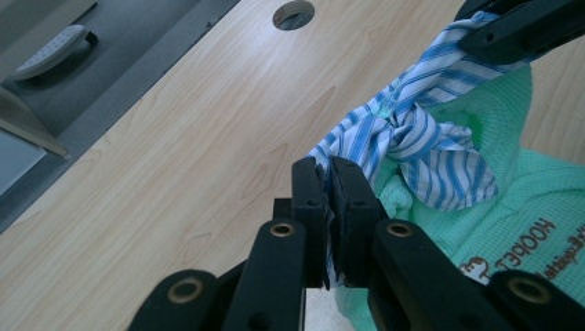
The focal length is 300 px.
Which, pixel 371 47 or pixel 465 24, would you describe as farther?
pixel 371 47

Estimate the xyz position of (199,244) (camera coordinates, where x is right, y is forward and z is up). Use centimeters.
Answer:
(-7.6, 24.5, -6.5)

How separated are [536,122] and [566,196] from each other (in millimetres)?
74

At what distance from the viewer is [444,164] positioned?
125 mm

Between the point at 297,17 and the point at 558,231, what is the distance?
0.306 m

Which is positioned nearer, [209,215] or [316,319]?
[316,319]

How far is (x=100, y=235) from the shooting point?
27.3 centimetres

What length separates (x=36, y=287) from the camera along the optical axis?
0.265 meters

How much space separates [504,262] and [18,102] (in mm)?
1716

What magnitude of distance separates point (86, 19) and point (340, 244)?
6.372 ft

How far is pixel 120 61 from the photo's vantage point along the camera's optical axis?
4.234 feet

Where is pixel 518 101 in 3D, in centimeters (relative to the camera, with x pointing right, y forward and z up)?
(10.7, 14.2, 3.1)

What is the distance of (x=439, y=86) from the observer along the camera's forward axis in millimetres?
128

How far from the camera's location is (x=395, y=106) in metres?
0.106

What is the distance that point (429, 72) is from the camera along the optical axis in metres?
0.121

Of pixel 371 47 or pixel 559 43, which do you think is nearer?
pixel 559 43

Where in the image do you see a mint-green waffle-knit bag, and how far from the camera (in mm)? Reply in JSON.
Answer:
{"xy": [524, 200], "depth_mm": 176}

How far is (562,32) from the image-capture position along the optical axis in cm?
10.5
